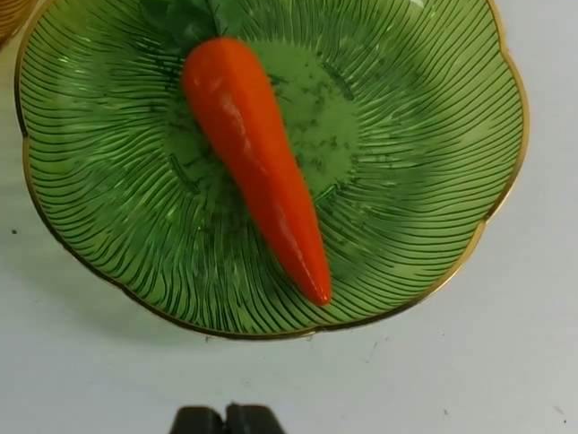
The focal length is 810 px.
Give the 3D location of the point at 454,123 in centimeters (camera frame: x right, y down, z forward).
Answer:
(8.0, -4.6, 41.5)

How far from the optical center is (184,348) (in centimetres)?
39.0

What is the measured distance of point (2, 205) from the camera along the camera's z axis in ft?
1.298

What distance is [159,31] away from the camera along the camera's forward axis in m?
0.413

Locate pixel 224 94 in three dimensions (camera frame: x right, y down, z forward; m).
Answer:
(-0.029, -0.056, 0.373)

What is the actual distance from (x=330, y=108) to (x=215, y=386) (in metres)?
0.155

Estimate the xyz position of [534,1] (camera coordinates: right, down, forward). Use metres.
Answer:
(0.133, -0.118, 0.478)

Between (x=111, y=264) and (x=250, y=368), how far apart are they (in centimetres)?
8.4

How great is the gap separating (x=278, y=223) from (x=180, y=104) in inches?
3.55

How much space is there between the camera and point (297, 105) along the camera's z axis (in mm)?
428

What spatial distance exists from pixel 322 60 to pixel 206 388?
179 mm

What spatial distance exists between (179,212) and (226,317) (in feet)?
0.191

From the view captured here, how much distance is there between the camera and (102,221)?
38.1 centimetres

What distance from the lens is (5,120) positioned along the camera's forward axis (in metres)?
0.408

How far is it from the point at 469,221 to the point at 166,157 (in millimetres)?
148

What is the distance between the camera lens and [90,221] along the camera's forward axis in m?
0.379

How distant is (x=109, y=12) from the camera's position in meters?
0.410

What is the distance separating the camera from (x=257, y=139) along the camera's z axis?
37.2cm
